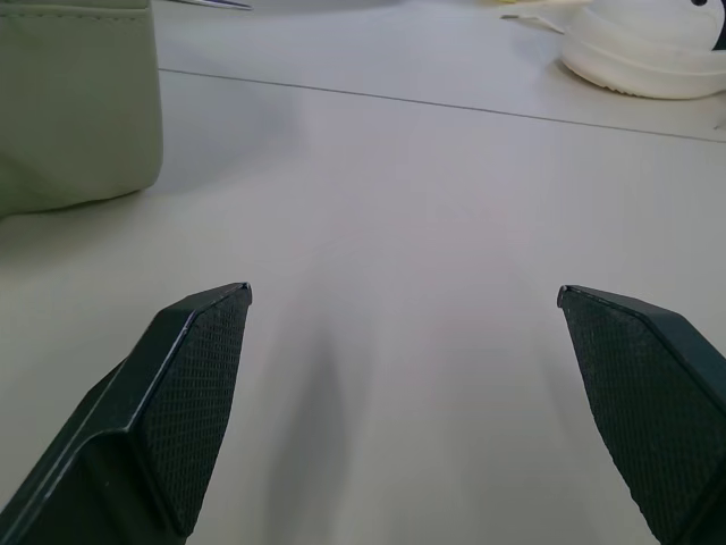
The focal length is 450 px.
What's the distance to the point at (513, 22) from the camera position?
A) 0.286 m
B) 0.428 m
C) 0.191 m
B
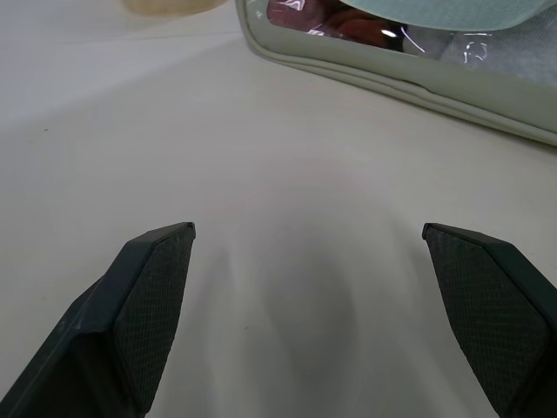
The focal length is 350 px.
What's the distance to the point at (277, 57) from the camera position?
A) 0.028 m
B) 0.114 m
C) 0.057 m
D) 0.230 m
D
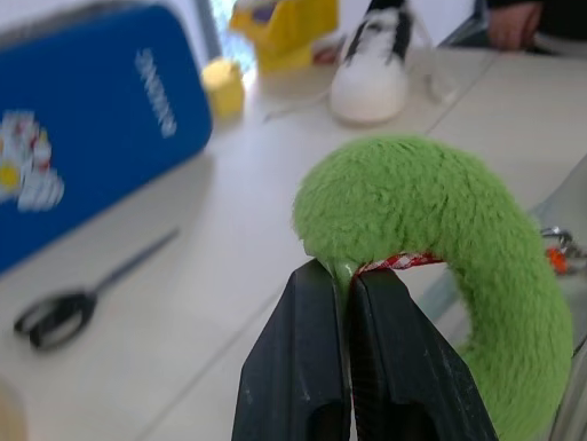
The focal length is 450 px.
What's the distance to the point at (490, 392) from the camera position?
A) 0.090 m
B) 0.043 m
A
